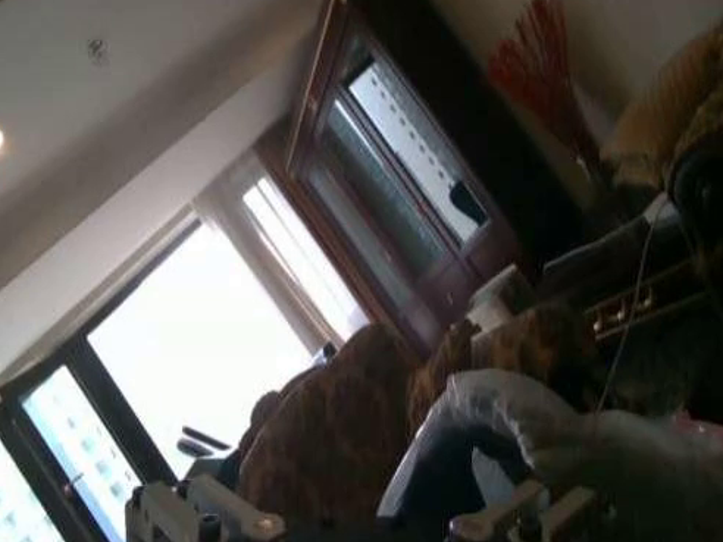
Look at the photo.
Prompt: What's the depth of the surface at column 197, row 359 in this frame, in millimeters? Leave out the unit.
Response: 3440

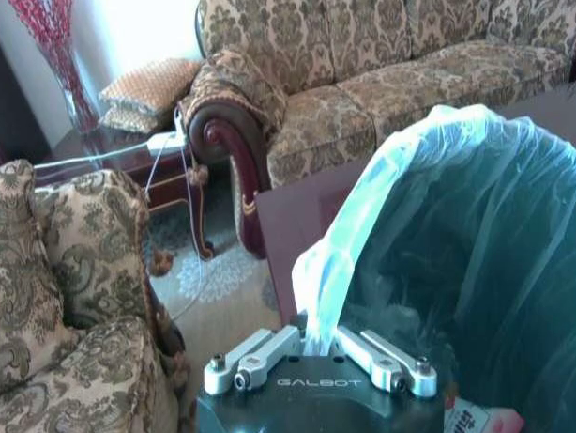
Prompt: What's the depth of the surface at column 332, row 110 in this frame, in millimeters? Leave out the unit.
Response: 1533

